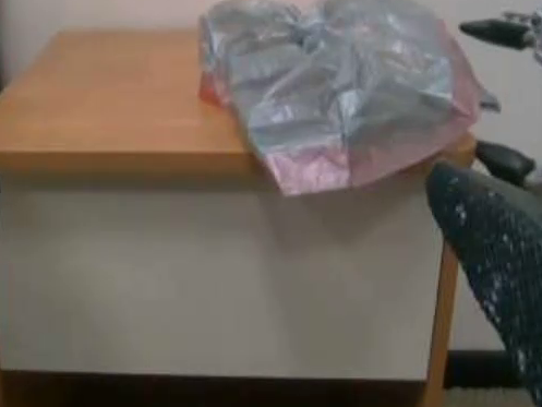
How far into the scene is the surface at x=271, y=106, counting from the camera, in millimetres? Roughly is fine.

411

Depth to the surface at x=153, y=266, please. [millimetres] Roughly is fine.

436

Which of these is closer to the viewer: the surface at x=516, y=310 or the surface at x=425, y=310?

surface at x=516, y=310

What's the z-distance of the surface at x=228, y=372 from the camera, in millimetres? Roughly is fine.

478

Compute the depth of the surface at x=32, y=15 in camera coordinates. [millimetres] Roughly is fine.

665

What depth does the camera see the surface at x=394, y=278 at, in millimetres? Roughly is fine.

463

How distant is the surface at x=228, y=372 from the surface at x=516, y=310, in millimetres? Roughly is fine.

395

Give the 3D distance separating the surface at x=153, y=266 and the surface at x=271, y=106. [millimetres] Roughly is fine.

138

